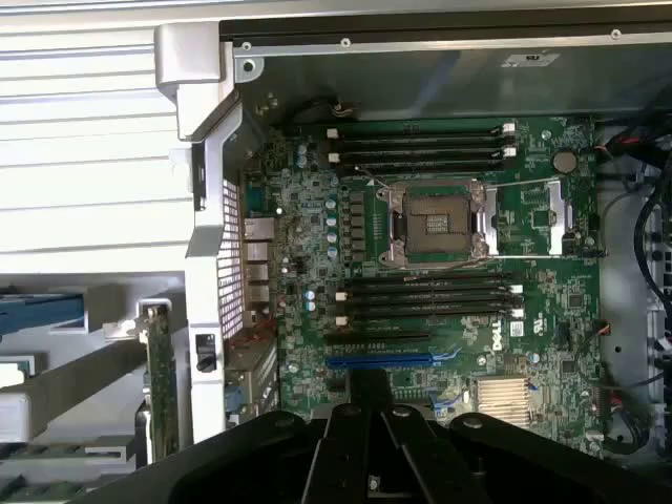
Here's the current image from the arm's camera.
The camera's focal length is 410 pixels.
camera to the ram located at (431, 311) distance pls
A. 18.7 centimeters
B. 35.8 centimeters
B
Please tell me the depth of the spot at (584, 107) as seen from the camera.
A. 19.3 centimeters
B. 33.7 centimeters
B
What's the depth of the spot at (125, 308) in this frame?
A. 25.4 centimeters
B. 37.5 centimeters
B
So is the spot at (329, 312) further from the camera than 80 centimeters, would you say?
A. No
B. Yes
A
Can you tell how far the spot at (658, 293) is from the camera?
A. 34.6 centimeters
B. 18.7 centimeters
A
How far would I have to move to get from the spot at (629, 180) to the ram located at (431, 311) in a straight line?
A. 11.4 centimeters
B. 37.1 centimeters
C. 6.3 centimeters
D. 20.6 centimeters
D
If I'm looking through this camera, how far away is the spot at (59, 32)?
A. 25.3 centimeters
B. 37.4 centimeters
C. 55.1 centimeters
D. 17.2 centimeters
B
